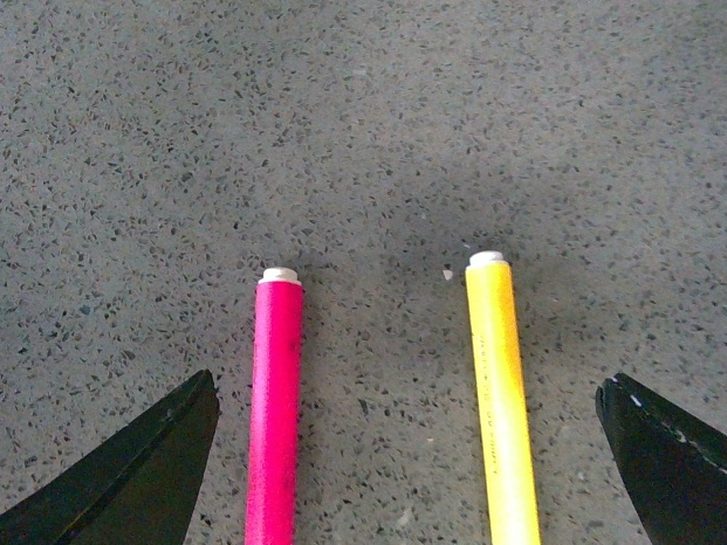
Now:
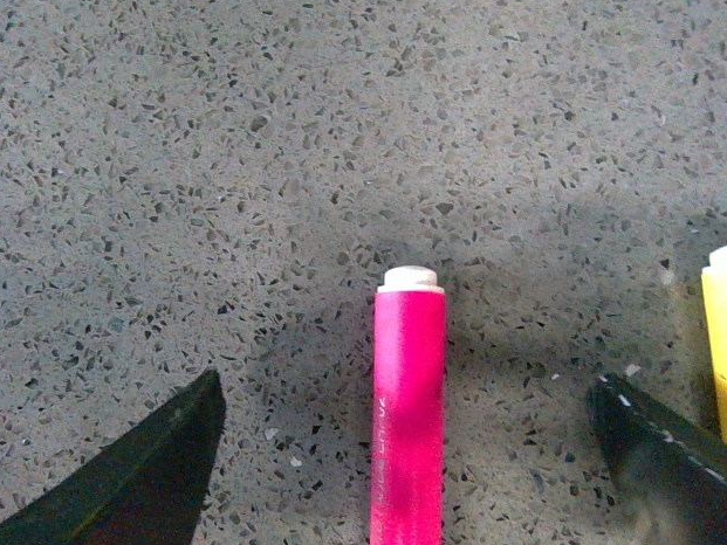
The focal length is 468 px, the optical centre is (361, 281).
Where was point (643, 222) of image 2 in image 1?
[434, 240]
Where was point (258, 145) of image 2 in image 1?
[186, 190]
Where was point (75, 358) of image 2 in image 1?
[54, 333]
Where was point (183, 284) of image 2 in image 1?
[132, 282]
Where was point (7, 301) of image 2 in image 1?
[6, 295]
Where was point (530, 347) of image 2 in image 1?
[360, 321]
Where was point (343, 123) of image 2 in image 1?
[244, 176]
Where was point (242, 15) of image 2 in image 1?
[179, 103]
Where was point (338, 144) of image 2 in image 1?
[240, 189]
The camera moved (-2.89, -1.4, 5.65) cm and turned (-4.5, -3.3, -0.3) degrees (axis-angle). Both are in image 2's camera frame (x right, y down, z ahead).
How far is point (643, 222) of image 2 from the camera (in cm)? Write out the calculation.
In image 1: (434, 240)
Lens distortion: small
With the camera's turn undone = (434, 240) rotated by (4.5, 3.3, 0.3) degrees = (463, 202)
Disparity in x = 463 - 643 = -180 px
Pixels from centre = 463 - 361 = 102 px
Depth = (focal length · move right - pixels from centre · move ahead) / disparity = (468 · (-2.89) - 102 · 5.65) / (-180) = (-1352.52 - 576.3) / (-180) = -1928.82 / (-180) = 10.7 cm
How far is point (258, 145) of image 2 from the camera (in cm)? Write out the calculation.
In image 1: (186, 190)
Lens distortion: small
With the camera's turn undone = (186, 190) rotated by (4.5, 3.3, 0.3) degrees = (214, 153)
Disparity in x = 214 - 258 = -44 px
Pixels from centre = 214 - 361 = -147 px
Depth = (focal length · move right - pixels from centre · move ahead) / disparity = (468 · (-2.89) - (-147) · 5.65) / (-44) = (-1352.52 - (-830.55)) / (-44) = -521.97 / (-44) = 11.9 cm
